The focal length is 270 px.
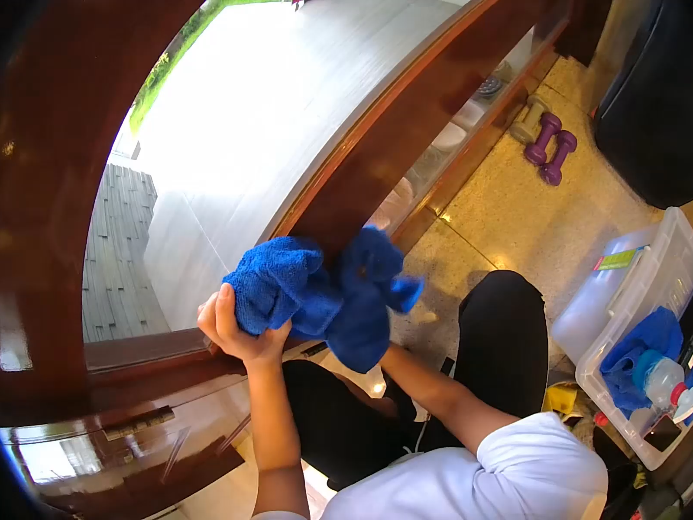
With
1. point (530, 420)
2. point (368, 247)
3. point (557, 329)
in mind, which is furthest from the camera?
point (557, 329)

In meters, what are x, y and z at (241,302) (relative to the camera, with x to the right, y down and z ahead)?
(-0.086, 0.035, 0.204)

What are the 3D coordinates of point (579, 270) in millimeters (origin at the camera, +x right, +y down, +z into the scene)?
(612, 31, 500)

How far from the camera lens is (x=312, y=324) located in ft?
0.955

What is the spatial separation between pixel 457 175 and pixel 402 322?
1.423 ft

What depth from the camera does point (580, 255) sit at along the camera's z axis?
0.496 metres

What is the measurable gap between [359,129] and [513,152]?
593mm

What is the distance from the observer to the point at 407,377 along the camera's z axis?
1.205 ft

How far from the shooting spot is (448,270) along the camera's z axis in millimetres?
657

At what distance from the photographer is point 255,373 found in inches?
11.38

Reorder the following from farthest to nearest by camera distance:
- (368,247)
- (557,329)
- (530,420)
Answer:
(557,329), (368,247), (530,420)

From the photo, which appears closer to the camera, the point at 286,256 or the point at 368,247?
the point at 286,256

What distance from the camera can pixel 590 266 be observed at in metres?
0.485

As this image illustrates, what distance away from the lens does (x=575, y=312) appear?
435mm

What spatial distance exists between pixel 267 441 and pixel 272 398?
0.242 feet

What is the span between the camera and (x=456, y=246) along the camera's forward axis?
0.652 metres

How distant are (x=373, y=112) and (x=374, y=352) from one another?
0.355 metres

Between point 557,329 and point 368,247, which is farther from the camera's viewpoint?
point 557,329

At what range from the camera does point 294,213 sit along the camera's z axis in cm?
24.8

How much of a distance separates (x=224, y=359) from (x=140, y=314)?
1.527m

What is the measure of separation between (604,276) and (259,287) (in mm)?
682

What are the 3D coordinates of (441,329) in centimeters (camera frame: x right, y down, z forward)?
(25.2, 18.8, 66.4)
